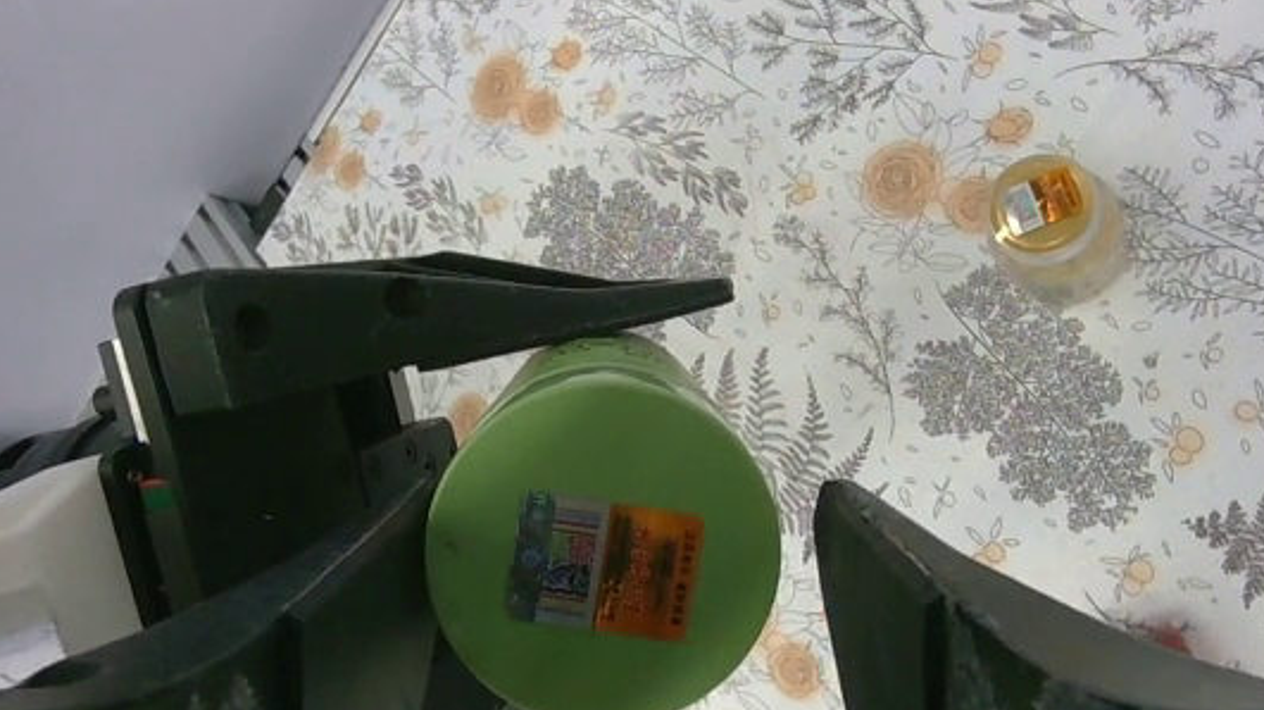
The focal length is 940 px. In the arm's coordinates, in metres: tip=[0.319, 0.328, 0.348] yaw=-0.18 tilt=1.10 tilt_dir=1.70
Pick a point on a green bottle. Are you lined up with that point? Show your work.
Green bottle: pixel (605, 530)
Spot straight below the gripper: (626, 505)
Gap right in the image ≈ 0.010 m (measured parallel to the ground, though from here the point appears left of the landing spot)
Gap up in the image ≈ -0.003 m
Image right, in the arm's axes = (cos(yaw), sin(yaw)) = (cos(-0.18), sin(-0.18)) = (0.984, -0.179)
Image up, in the arm's axes = (-sin(yaw), cos(yaw)) = (0.179, 0.984)
Move = gap right × image right + gap up × image up = 0.010 × (0.984, -0.179) + (-0.003) × (0.179, 0.984) = (0.009, -0.005) m
Target = tip + move = (0.319, 0.328) + (0.009, -0.005) = (0.328, 0.323) m
Length of the move = √(0.009² + (-0.005)²) = 0.010 m
Lined up (within 0.02 m)? 0.010 < 0.02, so yes
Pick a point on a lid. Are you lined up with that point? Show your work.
Lid: pixel (1043, 196)
Spot straight below the gripper: (626, 505)
Gap right in the image ≈ 0.039 m
Gap up in the image ≈ 0.115 m
Image right, in the arm's axes = (cos(yaw), sin(yaw)) = (cos(-0.18), sin(-0.18)) = (0.984, -0.179)
Image up, in the arm's axes = (-sin(yaw), cos(yaw)) = (0.179, 0.984)
Move = gap right × image right + gap up × image up = 0.039 × (0.984, -0.179) + 0.115 × (0.179, 0.984) = (0.059, 0.106) m
Target = tip + move = (0.319, 0.328) + (0.059, 0.106) = (0.378, 0.434) m
Length of the move = √(0.059² + 0.106²) = 0.121 m
Lined up (within 0.02 m)? 0.121 ≥ 0.02, so no
